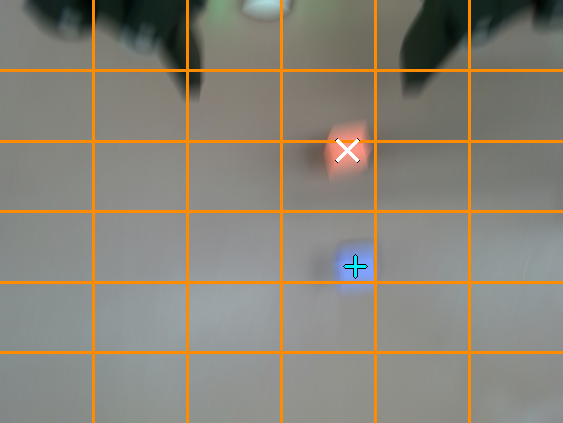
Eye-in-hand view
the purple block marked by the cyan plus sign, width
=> 7 cm
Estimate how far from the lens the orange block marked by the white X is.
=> 62 cm
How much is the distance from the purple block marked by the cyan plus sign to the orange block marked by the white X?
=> 21 cm
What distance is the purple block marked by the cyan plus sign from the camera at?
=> 58 cm
